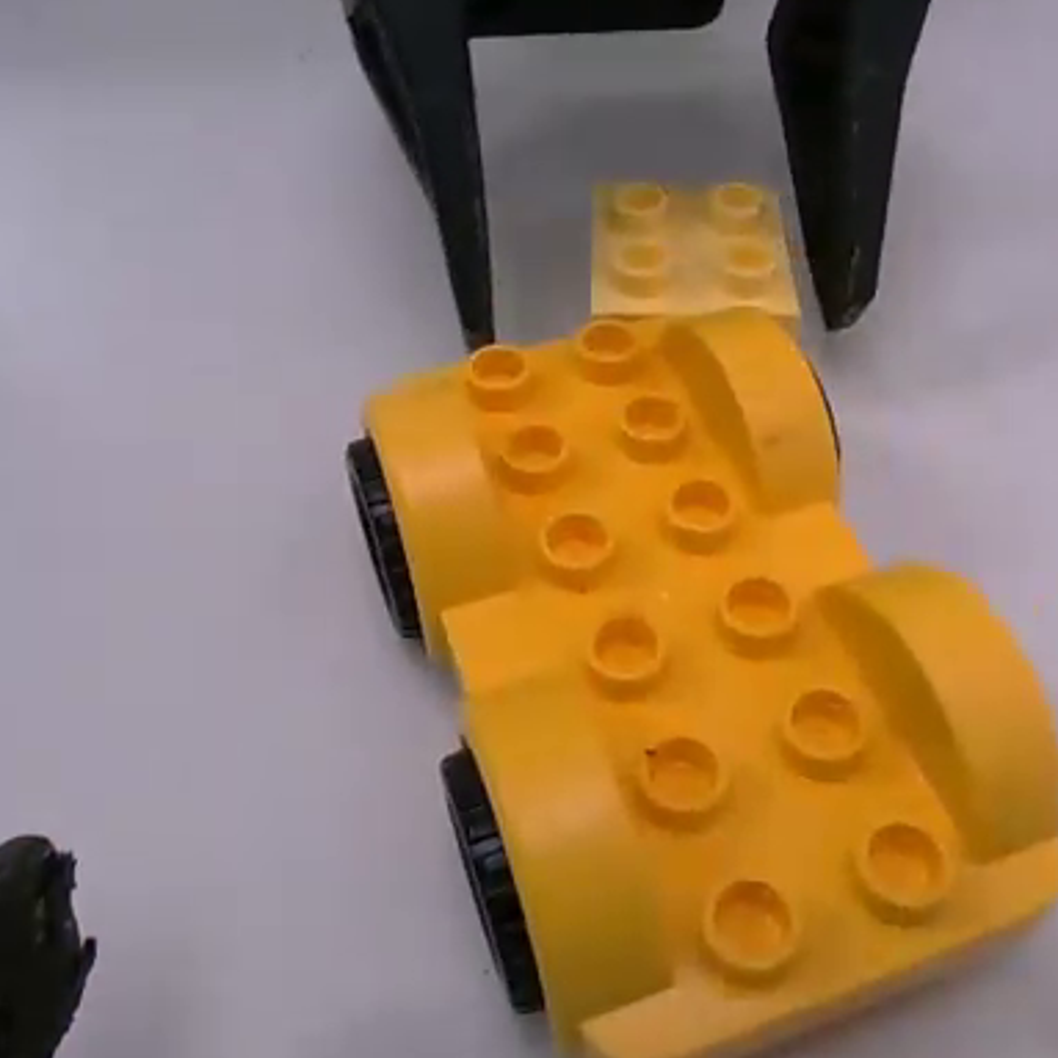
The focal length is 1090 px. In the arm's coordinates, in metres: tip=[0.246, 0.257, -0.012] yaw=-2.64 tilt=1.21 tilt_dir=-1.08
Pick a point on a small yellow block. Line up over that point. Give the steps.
Small yellow block: pixel (675, 249)
Spot straight below the gripper: (602, 894)
Error right in the image ~ 0.012 m
Error up in the image ~ 0.107 m
Image right, in the arm's axes = (cos(yaw), sin(yaw)) = (cos(-2.64), sin(-2.64)) = (-0.877, -0.481)
Image up, in the arm's axes = (-sin(yaw), cos(yaw)) = (0.481, -0.877)
Move = error right * image right + error up * image up = 0.012 * (-0.877, -0.481) + 0.107 * (0.481, -0.877) = (0.041, -0.100) m
Goal = tip + move = (0.246, 0.257) + (0.041, -0.100) = (0.287, 0.157) m
Distance to move = sqrt(0.041**2 + (-0.100)**2) = 0.108 m
Already lined up (within 0.02 m)? 0.108 >= 0.02, so no
